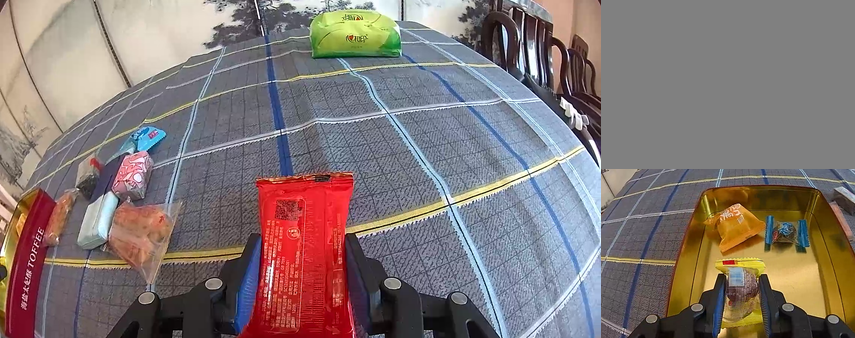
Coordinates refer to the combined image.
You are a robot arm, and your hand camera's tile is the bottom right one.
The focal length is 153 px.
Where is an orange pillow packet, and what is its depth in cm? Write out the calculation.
Pixel: (736, 226)
Endpoints: (726, 208), (744, 241)
Size in the image = sqrt((744 - 726)**2 + (241 - 208)**2) = 38 px
Actual size ~ 4.8 cm
Distance from the camera = focal length * actual size / size in the image = 153 * 4.8 / 38 = 19.3 cm
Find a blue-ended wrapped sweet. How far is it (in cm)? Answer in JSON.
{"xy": [785, 232], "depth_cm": 18.6}
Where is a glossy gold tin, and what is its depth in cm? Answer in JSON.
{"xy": [838, 259], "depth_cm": 15.8}
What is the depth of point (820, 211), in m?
0.20
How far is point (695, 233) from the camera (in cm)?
18.3
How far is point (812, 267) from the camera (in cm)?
17.8
